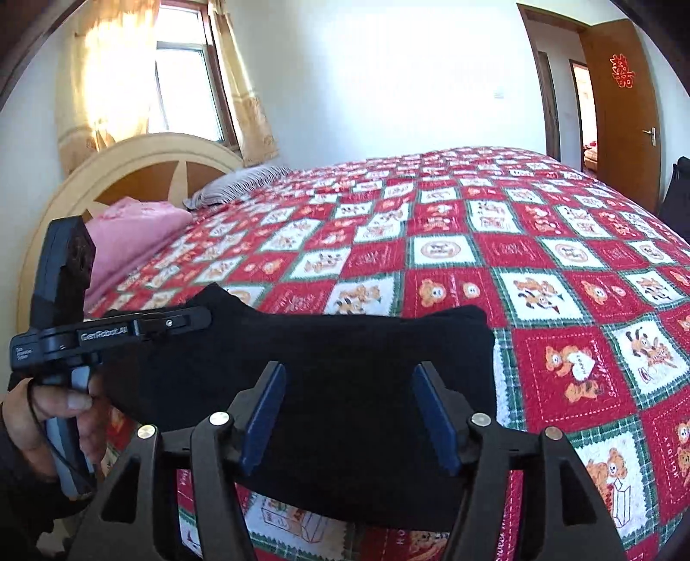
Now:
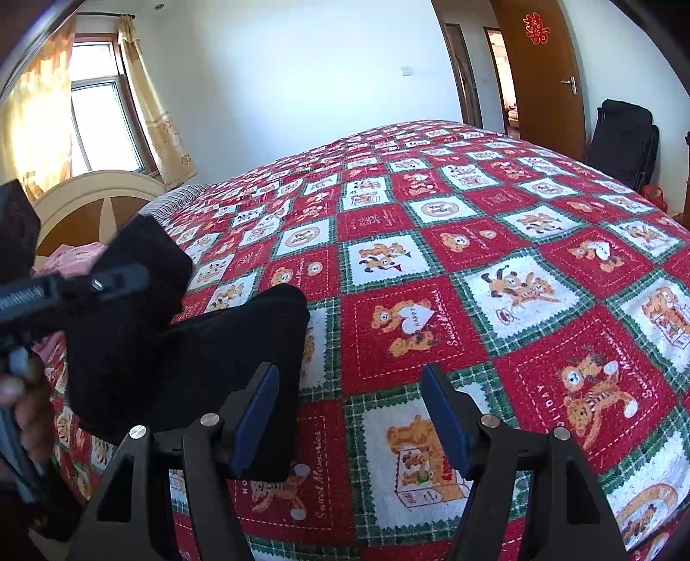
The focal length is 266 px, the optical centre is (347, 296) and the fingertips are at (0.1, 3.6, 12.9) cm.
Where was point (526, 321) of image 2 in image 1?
[658, 381]
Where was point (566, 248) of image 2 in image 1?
[676, 319]
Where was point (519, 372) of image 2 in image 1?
[654, 425]
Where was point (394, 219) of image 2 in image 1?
[535, 253]
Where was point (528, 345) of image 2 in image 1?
[660, 402]
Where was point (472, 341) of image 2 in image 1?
[626, 394]
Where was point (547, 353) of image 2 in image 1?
[670, 411]
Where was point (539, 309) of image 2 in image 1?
[665, 372]
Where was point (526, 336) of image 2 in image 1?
[659, 395]
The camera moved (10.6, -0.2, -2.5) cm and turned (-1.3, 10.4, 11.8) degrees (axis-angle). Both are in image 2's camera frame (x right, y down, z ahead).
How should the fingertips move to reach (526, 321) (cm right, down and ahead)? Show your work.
Same point in image 1: (658, 381)
Lens distortion: too large to triangulate
Depth ≈ 14.8 cm
Right of the camera ≈ 12.0 cm
Down from the camera ≈ 1.6 cm
Offset = (right, down, depth) - fingertips = (12.0, 1.6, 14.8) - (0.1, 3.6, 12.9) = (11.9, -2.0, 1.9) cm
Between the fingers? no
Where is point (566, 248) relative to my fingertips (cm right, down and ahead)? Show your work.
Same point in image 1: (676, 319)
Lens distortion: too large to triangulate
Depth ≈ 18.2 cm
Right of the camera ≈ 20.4 cm
Down from the camera ≈ -4.5 cm
Offset = (right, down, depth) - fingertips = (20.4, -4.5, 18.2) - (0.1, 3.6, 12.9) = (20.3, -8.1, 5.3) cm
Between the fingers? no
